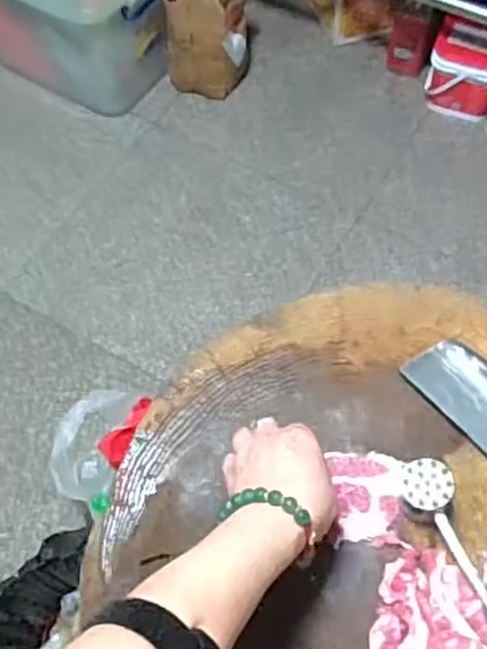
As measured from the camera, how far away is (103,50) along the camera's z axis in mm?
1696

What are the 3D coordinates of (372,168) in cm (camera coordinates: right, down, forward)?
(31.2, -37.7, 170.8)

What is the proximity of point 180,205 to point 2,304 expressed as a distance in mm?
463

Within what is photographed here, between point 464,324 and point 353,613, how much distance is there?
27.4cm

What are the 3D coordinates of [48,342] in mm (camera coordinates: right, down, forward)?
(-413, 40, 1511)

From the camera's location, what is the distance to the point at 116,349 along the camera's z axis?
1.51 meters

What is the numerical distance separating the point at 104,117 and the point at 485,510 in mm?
1512

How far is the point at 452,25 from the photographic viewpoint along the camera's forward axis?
168.6cm

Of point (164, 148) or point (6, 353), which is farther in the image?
point (164, 148)

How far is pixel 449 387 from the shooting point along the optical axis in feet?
1.96

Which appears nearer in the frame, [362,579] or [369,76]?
[362,579]

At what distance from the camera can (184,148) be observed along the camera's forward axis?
5.790 ft

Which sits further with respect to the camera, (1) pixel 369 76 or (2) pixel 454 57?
(1) pixel 369 76

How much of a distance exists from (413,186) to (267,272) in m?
0.43

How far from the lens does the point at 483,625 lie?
48.8 centimetres

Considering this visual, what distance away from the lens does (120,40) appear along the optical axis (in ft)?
5.50

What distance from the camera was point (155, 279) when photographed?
1588 mm

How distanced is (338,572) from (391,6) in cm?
165.7

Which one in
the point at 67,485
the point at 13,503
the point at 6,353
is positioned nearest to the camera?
the point at 67,485

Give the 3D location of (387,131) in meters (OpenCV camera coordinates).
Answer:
(0.394, -0.523, 1.926)

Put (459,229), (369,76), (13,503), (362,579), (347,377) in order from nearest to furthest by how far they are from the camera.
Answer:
(362,579), (347,377), (13,503), (459,229), (369,76)

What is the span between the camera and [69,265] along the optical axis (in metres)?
1.59

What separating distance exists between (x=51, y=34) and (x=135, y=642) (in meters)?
1.65
